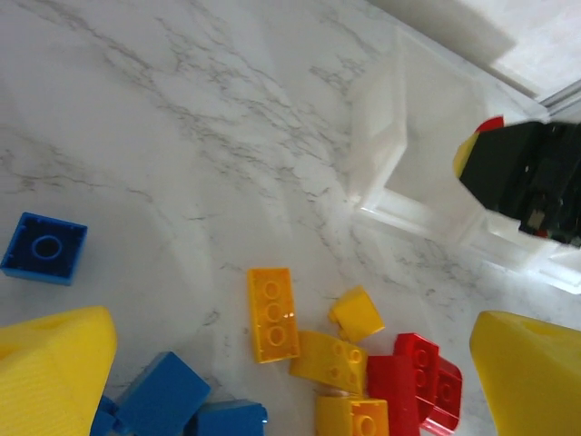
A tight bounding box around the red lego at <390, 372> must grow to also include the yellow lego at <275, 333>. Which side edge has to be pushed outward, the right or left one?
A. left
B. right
A
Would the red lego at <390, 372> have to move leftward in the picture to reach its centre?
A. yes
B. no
A
